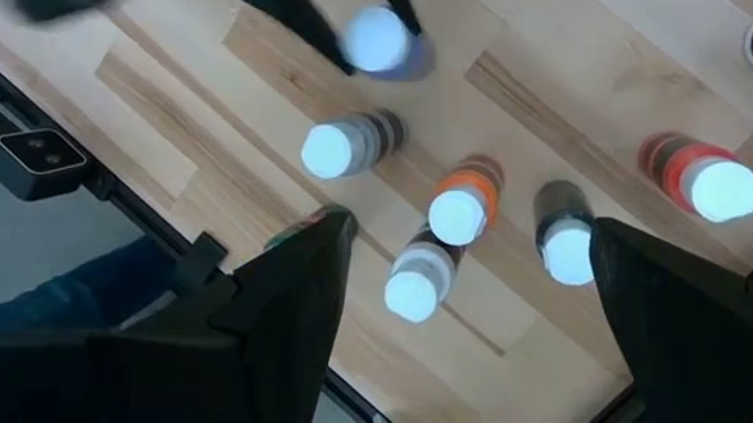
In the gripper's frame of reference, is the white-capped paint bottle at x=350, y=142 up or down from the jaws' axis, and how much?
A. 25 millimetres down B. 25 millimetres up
A
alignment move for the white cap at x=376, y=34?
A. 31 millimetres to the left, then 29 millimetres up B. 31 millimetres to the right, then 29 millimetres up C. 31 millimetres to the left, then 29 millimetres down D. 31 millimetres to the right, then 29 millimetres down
A
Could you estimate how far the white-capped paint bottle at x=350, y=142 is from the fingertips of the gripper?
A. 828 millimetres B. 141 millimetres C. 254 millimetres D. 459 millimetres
B
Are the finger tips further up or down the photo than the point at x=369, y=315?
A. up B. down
A
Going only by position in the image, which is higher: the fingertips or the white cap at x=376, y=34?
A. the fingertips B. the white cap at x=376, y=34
B
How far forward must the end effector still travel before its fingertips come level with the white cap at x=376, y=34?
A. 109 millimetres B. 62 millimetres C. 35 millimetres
A
